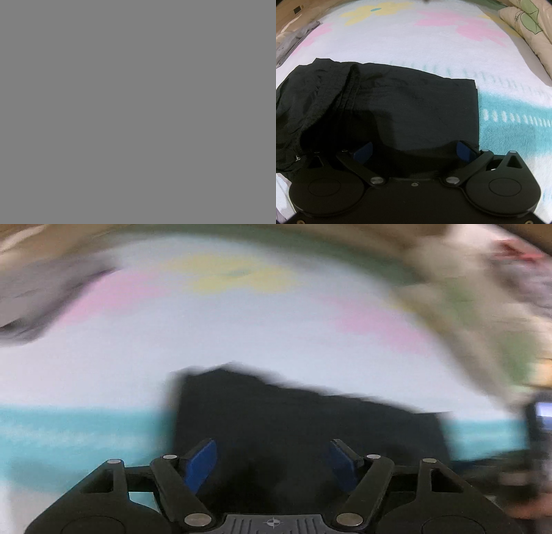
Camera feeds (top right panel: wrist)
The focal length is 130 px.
Question: What distance is the white fleece blanket located at 431,51 from the camera at, in centimeters? A rough figure will do. Format: JSON
Answer: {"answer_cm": 22}

Question: Camera-to-point at 398,45 range, in centimeters? A rough figure will do. Format: JSON
Answer: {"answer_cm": 23}

Question: Find the distance between the point at 466,25 and the camera. [centimeters] A rough figure will do. Format: JSON
Answer: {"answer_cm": 30}

Question: How far are the white fleece blanket located at 431,51 and the point at 398,45 from each other, in centimeters? A rough figure will do. Format: JSON
Answer: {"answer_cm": 7}

Question: The point at 397,73 or the point at 486,68, which one's closer? Format: JSON
Answer: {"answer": "point at 397,73"}

Question: At what distance from the camera does the point at 347,73 appear, in centimeters? A rough figure will do. Format: JSON
Answer: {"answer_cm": 17}

